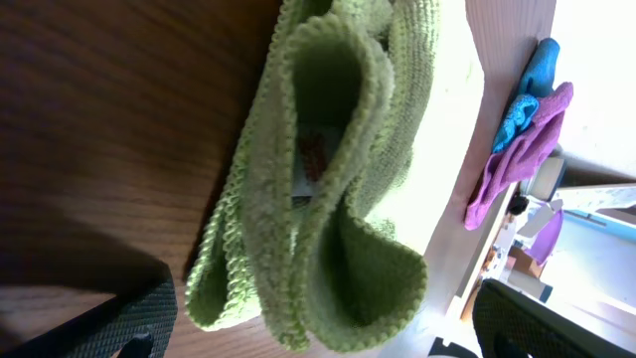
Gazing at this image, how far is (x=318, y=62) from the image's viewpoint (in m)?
0.07

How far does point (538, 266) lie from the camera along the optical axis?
1.65 metres

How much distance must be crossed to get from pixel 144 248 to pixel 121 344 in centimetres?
2.5

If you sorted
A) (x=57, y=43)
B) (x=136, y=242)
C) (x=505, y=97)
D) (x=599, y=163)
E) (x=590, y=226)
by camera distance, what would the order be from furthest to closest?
1. (x=590, y=226)
2. (x=599, y=163)
3. (x=505, y=97)
4. (x=136, y=242)
5. (x=57, y=43)

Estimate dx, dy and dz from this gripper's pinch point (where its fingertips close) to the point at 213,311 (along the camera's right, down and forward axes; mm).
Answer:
(-31, 6, 1)

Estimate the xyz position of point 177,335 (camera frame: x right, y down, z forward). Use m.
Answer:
(-0.049, 0.054, 0.110)

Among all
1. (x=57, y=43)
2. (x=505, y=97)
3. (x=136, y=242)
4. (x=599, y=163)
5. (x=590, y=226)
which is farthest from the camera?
(x=590, y=226)

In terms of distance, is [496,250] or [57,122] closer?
[57,122]

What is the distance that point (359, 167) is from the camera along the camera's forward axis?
0.232ft

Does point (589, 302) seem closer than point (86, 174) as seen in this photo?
No

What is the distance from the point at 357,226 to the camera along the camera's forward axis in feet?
0.27

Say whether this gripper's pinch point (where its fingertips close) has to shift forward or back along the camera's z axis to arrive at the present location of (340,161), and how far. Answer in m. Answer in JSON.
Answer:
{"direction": "back", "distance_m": 0.031}

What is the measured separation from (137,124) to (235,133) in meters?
0.03

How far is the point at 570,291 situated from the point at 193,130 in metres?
3.09

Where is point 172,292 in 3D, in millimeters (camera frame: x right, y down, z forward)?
(-44, 34, 96)

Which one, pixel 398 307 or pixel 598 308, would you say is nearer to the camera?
pixel 398 307

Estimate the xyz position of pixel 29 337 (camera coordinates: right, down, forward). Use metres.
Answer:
(-0.067, 0.036, 0.073)

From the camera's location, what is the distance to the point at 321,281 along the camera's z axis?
0.259ft

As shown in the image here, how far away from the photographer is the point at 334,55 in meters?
0.07

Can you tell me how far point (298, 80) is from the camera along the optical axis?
6.9 centimetres

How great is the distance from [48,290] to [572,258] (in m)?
2.98

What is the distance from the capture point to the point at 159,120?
79 mm

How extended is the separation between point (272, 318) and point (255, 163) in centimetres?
3.5

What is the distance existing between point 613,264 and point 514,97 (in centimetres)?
251.7

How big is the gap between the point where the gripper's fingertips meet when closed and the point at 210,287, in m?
0.03

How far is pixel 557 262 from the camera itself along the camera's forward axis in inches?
93.37

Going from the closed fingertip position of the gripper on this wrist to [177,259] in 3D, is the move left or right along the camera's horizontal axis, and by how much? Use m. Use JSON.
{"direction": "left", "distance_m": 0.043}
